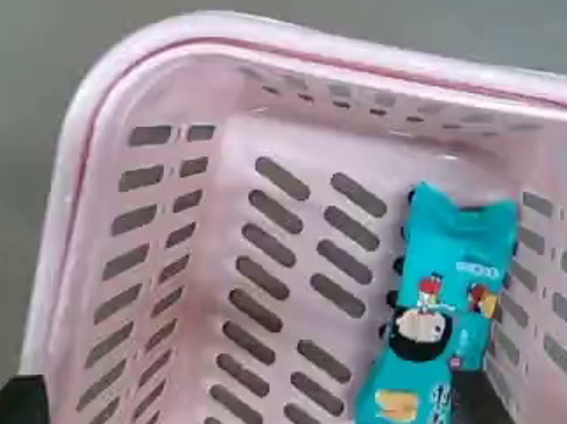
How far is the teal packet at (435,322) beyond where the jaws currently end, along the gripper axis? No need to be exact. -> 16 cm along the approach axis.
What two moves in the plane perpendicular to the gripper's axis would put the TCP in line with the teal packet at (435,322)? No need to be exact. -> Shift 8 cm to the right and 5 cm down.
